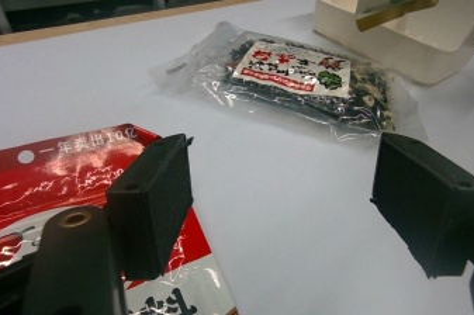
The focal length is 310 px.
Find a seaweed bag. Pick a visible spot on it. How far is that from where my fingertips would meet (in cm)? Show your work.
Where the fingertips would meet: pixel (277, 155), depth ≈ 10.8 cm
Seaweed bag: pixel (252, 68), depth ≈ 33.3 cm
Forward = object depth - fingertip depth = 33.3 - 10.8 = 22.5 cm
Right of the fingertips ≈ -1.8 cm
Down from the fingertips ≈ -10.5 cm
Total distance = sqrt(forward^2 + right^2 + down^2) = sqrt(22.5^2 + (-1.8)^2 + (-10.5)^2) = 24.9 cm
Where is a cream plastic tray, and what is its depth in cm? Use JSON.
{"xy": [425, 44], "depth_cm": 36.8}
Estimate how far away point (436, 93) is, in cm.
40.1
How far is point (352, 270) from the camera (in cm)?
19.9
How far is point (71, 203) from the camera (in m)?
0.179
